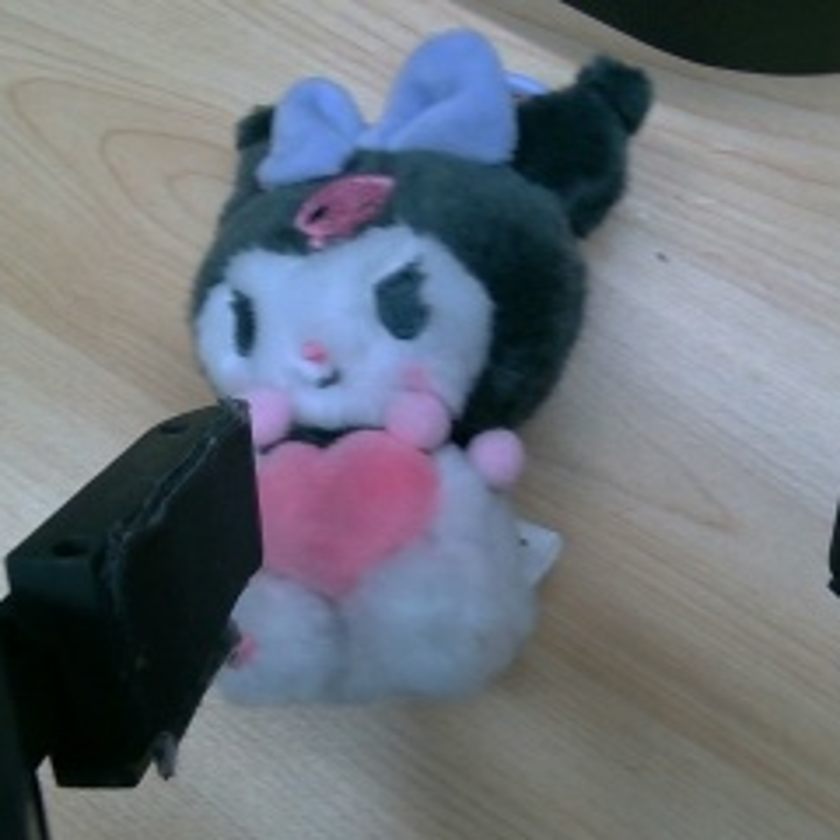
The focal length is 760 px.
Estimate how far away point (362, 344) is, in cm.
12.0
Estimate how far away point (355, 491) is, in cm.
11.2
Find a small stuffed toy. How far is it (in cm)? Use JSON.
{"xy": [393, 281], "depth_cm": 12.0}
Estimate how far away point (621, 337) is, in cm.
17.1
